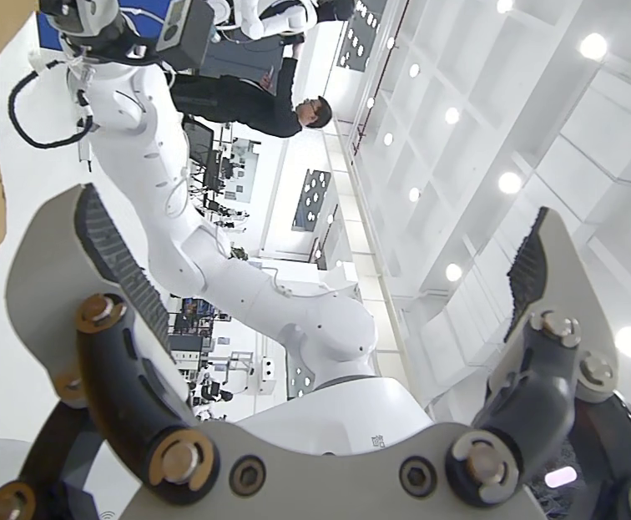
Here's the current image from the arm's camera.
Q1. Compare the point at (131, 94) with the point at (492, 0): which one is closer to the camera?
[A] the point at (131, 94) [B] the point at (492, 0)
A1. A

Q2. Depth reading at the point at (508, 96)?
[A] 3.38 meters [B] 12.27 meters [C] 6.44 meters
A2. C

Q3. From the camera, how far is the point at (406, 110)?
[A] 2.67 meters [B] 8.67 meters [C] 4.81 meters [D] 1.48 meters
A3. B

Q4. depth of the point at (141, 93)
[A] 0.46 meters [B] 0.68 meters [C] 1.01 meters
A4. A

